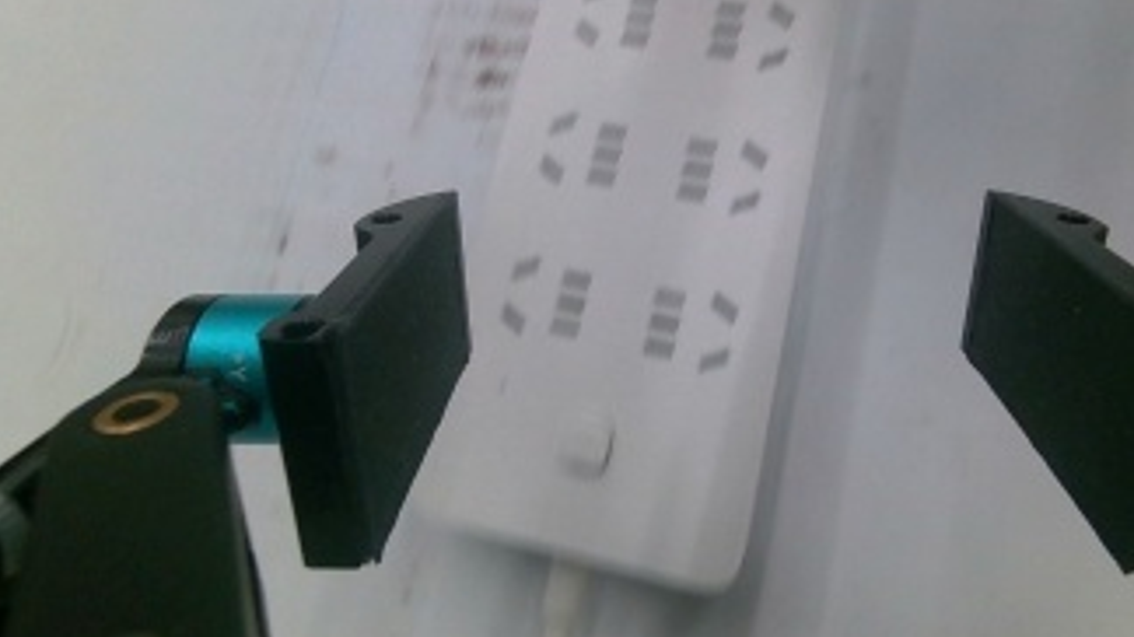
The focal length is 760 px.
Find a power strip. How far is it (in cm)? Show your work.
Location: (645, 190)
Opposite edges: (500, 146), (802, 208)
Span in pixels = √((802 - 500)² + (208 - 146)²) = 308 px
Physical span ≈ 8.4 cm
Distance = focal length · physical span / span in pixels = 760 · 8.4 / 308 = 20.7 cm
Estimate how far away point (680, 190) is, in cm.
20.1
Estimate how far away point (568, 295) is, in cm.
19.7
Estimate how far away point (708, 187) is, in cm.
20.0
